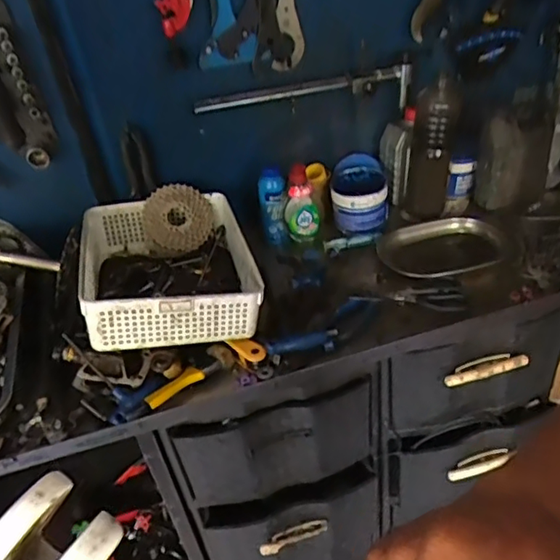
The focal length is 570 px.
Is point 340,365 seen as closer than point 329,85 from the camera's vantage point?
Yes

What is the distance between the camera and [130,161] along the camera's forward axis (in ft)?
3.13

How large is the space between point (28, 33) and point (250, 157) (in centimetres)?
39.3

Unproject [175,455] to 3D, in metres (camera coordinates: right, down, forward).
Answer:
(-0.152, 0.254, 0.820)

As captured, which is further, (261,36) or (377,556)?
(261,36)

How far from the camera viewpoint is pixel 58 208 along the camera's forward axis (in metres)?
0.97

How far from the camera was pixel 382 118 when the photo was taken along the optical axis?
1.01m

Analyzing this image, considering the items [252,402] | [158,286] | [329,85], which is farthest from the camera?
[329,85]

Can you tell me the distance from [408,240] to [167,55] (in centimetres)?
50.3

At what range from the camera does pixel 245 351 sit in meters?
0.80

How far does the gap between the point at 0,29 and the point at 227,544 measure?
85.1cm

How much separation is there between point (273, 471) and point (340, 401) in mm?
157

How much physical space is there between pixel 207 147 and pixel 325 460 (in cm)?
56.0

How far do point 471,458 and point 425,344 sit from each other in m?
0.28

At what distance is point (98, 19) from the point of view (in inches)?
32.44

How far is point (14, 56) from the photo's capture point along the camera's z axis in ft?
2.62

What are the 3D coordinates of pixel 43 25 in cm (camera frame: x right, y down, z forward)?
(-33.7, -36.2, 80.5)

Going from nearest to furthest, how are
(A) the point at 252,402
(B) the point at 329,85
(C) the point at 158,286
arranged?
1. (A) the point at 252,402
2. (C) the point at 158,286
3. (B) the point at 329,85

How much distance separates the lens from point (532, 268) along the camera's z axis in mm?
889

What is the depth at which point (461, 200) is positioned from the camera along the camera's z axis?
3.504 feet

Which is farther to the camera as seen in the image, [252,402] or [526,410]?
[526,410]

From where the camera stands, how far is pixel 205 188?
100.6 centimetres

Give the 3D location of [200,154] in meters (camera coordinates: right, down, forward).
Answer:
(-0.138, -0.218, 0.980)
